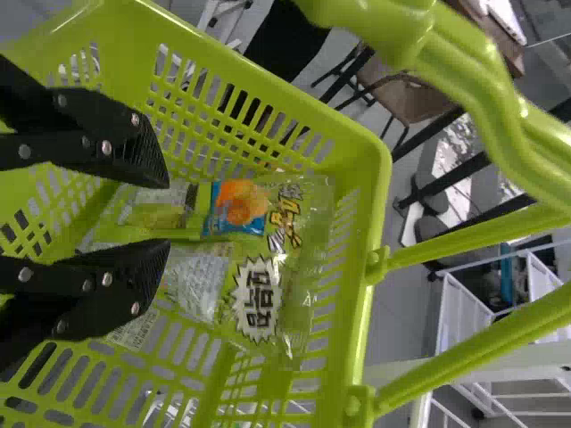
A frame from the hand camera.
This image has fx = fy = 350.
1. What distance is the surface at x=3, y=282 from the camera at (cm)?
9.2
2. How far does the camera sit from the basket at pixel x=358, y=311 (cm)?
20.4
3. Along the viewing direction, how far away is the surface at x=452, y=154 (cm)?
265.8
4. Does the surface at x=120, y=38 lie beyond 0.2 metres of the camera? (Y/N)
Y
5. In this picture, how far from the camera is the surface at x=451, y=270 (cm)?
181.0
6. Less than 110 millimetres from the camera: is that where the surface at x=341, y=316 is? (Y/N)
N
